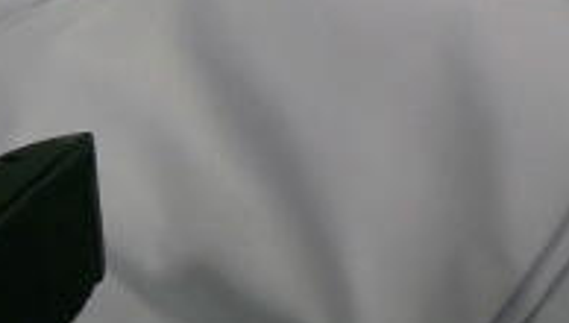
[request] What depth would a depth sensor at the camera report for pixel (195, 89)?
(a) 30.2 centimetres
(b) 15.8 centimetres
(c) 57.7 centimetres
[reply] (b)
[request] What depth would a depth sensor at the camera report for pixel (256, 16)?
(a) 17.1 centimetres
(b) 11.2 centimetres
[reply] (a)
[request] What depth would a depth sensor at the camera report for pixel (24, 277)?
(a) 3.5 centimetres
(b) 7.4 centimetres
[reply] (b)
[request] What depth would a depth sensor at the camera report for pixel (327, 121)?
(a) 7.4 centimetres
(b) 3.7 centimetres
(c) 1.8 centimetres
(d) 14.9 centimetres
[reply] (d)
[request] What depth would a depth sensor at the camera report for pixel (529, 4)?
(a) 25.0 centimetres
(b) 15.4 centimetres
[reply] (b)
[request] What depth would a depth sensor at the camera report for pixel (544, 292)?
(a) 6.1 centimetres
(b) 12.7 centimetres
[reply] (b)
